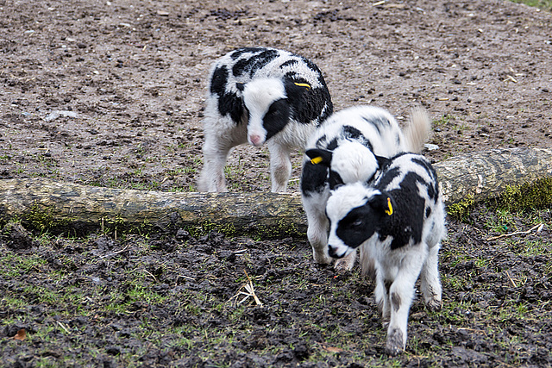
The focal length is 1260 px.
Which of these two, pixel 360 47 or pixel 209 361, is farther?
pixel 360 47

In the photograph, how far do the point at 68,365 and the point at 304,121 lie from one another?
202 inches

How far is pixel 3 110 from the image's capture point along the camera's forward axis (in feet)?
55.4

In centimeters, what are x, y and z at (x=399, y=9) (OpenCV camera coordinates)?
(257, -362, 2627)

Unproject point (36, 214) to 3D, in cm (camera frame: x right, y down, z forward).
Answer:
(-201, 25, 1061)

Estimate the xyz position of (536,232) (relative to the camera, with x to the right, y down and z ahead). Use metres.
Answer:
(2.41, 0.45, 11.69)

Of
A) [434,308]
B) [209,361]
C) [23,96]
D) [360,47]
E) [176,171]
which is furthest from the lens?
[360,47]

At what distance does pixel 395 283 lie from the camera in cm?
848

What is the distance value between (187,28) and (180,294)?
15.0 m

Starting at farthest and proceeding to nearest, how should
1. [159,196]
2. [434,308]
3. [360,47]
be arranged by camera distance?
[360,47]
[159,196]
[434,308]

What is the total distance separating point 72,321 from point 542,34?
17.3 metres

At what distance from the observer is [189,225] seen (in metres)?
11.0

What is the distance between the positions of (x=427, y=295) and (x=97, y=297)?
247 cm

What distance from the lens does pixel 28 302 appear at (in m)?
8.89

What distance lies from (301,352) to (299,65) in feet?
16.6

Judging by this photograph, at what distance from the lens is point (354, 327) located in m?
8.99

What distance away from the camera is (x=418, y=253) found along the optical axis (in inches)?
337

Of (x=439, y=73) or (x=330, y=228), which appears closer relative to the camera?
(x=330, y=228)

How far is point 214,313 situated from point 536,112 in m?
9.56

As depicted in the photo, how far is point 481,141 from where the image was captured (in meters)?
15.9

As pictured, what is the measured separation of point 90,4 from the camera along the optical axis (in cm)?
2514

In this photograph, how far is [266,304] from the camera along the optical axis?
9.45m

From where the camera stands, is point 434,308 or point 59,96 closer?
point 434,308
